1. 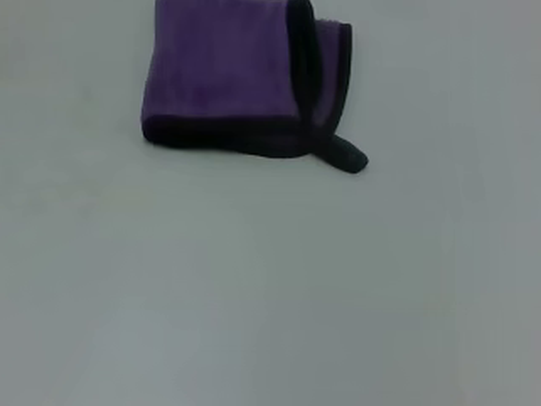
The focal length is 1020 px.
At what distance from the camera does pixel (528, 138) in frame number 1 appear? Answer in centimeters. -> It's roughly 60.3cm from the lens.
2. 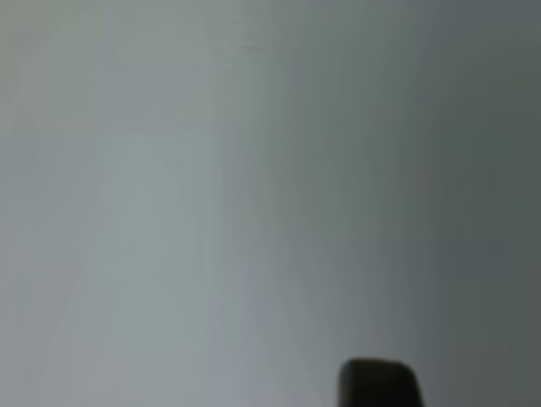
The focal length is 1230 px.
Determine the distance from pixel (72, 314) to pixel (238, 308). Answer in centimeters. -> Around 4.6cm, point to point.
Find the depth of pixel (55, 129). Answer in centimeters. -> That's 33.9cm.
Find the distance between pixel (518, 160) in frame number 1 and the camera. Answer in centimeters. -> The camera is 59.4cm from pixel (518, 160) in frame number 1.
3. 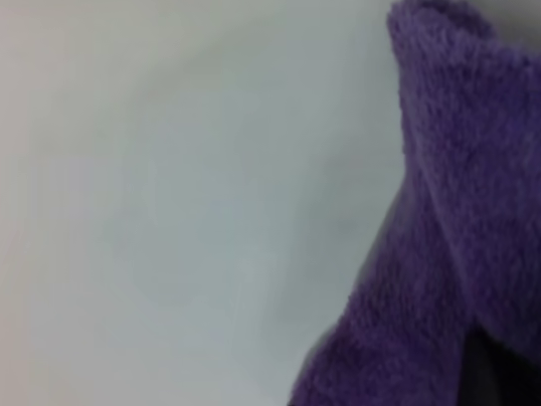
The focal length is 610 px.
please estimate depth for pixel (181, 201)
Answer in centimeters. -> Somewhere near 16.0cm.
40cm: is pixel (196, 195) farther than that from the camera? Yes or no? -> No
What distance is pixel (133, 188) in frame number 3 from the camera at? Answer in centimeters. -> 16.3cm from the camera.
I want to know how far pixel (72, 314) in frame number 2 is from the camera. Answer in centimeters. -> Approximately 34.2cm.
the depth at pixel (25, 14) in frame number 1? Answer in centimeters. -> 62.6cm or so.
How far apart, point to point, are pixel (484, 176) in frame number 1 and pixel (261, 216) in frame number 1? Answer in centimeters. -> My estimate is 12.9cm.
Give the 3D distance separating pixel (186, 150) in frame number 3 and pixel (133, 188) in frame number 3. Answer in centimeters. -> 1.9cm
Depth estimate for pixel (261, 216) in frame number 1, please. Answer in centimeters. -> Maybe 55.9cm.
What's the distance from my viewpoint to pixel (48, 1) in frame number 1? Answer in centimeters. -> It's about 63.3cm away.
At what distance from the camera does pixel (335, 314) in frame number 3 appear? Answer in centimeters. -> Pixel (335, 314) in frame number 3 sits about 15.4cm away.
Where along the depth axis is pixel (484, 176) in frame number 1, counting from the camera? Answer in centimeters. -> Looks like 58.6cm.
